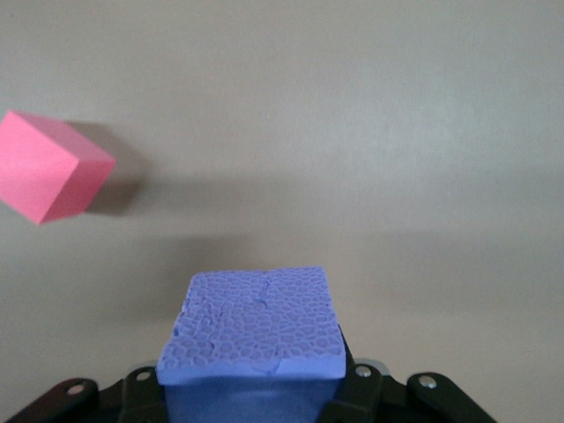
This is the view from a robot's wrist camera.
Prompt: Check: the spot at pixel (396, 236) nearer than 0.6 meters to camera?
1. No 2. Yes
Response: 2

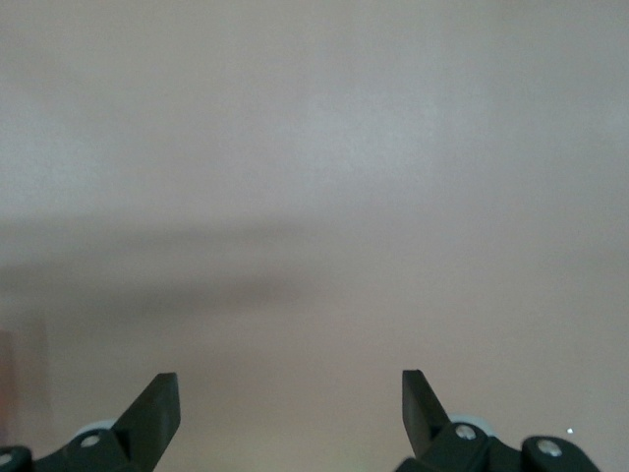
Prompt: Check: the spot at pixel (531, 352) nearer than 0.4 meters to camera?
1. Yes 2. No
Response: 2

